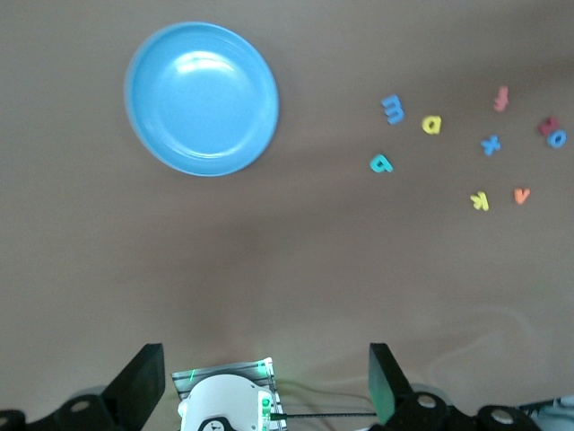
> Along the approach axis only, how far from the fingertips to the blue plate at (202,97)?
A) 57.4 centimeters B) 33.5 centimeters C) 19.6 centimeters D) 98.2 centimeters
B
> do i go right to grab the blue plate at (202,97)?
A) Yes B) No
B
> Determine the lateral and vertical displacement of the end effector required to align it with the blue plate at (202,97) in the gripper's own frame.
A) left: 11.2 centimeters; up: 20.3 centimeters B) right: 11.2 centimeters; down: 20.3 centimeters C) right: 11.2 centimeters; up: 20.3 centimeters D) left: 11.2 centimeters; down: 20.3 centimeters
A
